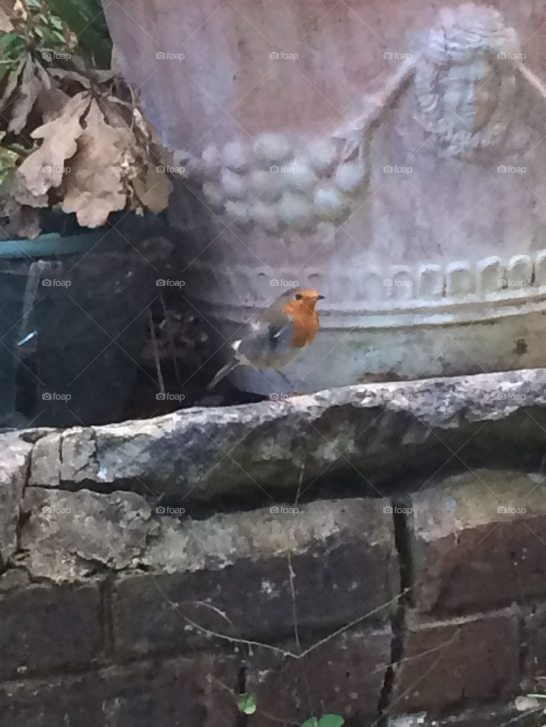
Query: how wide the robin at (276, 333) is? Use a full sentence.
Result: To grasp the robin at (276, 333), the gripper must open about 49 mm.
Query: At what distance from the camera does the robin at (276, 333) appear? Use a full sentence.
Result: From the look of it, the robin at (276, 333) is 971 mm from the camera.
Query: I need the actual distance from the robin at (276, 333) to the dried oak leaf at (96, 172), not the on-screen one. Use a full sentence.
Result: The actual distance between the robin at (276, 333) and the dried oak leaf at (96, 172) is close to 210 mm.
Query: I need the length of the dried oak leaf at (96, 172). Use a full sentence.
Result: The estimated length of the dried oak leaf at (96, 172) is 107 mm.
